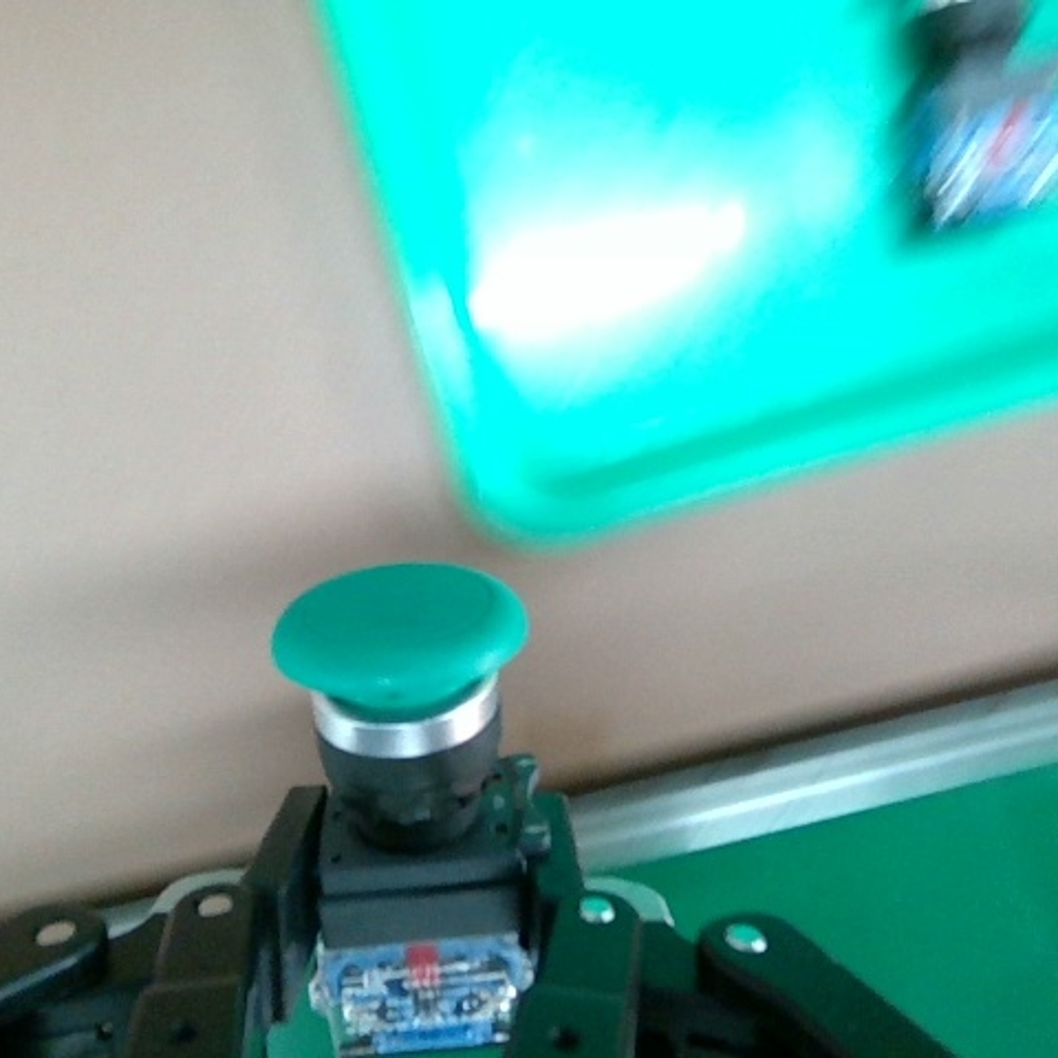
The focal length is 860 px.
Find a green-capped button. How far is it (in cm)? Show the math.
Pixel: (391, 640)
Edge pixels: (272, 643), (521, 643)
Size in the image = 521 − 272 = 249 px
Physical size ≈ 3.8 cm
Distance from the camera = focal length × physical size / size in the image = 860 × 3.8 / 249 = 13.1 cm
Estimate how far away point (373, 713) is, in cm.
12.6
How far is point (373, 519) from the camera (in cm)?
27.7
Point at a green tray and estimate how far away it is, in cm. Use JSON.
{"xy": [682, 298], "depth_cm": 26.7}
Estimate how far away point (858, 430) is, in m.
0.247
